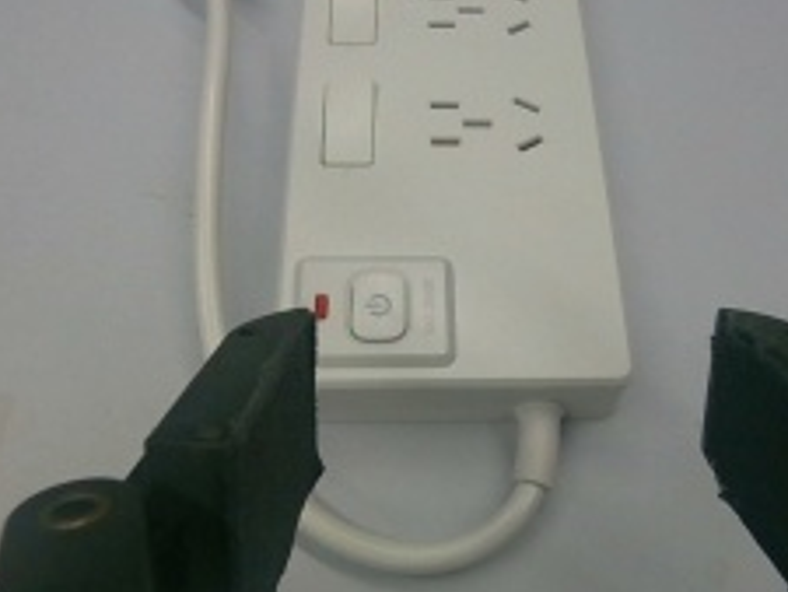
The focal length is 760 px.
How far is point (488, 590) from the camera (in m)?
0.179
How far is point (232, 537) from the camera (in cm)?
7.1
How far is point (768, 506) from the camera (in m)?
0.087
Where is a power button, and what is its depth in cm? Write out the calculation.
Location: (376, 306)
Opposite edges: (351, 306), (408, 306)
Size in pixels = 408 − 351 = 57 px
Actual size ≈ 1.3 cm
Distance = focal length × actual size ÷ size in pixels = 760 × 1.3 ÷ 57 = 17.3 cm
